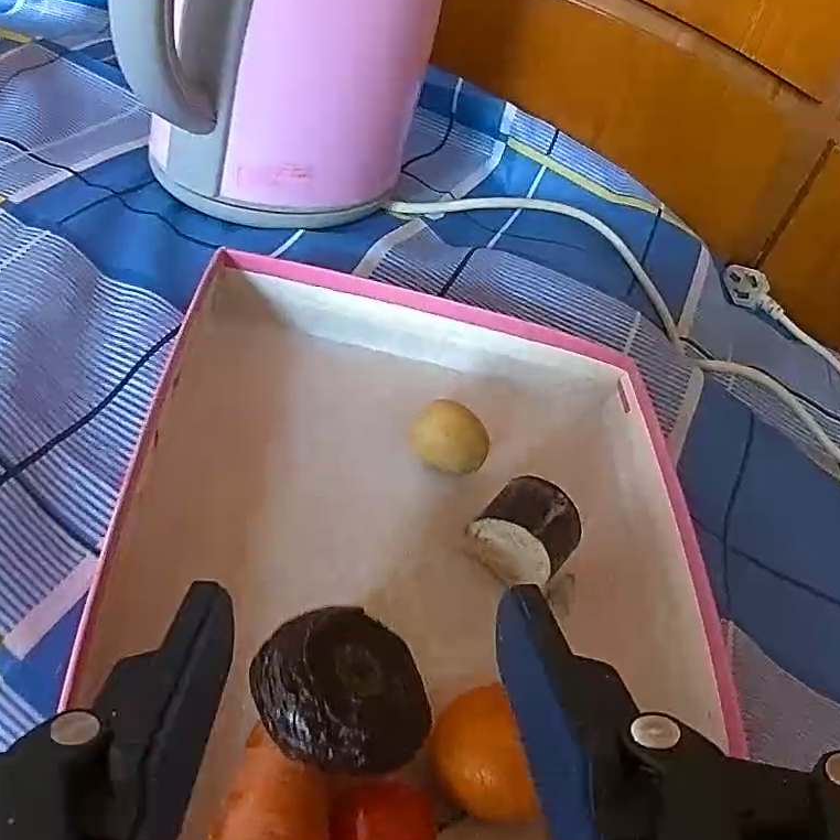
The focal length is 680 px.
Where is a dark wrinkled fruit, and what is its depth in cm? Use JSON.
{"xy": [341, 693], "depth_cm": 13.7}
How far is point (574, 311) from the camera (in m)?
0.34
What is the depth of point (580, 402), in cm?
29.2
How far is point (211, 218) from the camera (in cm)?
32.8
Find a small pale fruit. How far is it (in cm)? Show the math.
Location: (451, 440)
Edges: (420, 413), (481, 465)
Size in pixels = sqrt((481 - 420)^2 + (465 - 413)^2) = 80 px
Actual size ≈ 2.9 cm
Distance = focal length * actual size / size in pixels = 680 * 2.9 / 80 = 24.6 cm
